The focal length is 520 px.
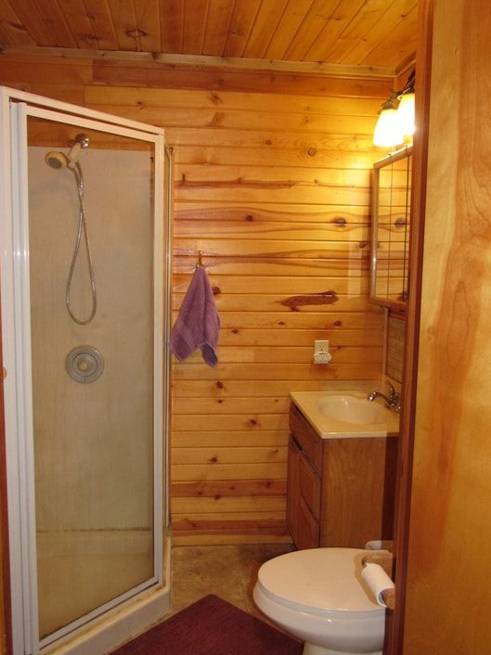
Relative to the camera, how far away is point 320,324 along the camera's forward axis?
2772 mm

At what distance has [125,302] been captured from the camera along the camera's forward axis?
2.34 meters

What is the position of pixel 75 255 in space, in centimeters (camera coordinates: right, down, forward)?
(-74, -32, 226)

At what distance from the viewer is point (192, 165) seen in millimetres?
2611

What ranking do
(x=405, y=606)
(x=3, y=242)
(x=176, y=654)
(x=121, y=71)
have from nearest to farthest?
(x=405, y=606), (x=3, y=242), (x=176, y=654), (x=121, y=71)

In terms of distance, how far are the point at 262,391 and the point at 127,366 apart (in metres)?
0.76

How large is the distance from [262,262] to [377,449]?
1093mm

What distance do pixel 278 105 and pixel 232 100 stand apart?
0.78ft

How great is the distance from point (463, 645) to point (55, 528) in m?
1.77

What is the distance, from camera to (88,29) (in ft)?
7.37

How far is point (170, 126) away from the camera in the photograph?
2.58 m

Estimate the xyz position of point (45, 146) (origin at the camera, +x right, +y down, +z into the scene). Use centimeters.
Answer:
(-76, -69, 196)

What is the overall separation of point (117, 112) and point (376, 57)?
130 centimetres

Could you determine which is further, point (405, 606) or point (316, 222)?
point (316, 222)

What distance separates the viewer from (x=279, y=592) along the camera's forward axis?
1634 millimetres

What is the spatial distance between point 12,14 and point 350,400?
2304mm

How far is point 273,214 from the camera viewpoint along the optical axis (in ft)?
8.77

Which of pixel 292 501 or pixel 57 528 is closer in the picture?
pixel 57 528

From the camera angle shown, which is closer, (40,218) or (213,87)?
(40,218)

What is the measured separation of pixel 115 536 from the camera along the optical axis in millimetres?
2358

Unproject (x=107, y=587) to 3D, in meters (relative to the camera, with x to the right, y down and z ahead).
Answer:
(-0.58, 1.10, 2.20)

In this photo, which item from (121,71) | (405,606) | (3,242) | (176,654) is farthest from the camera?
(121,71)

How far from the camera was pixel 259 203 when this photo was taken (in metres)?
2.66
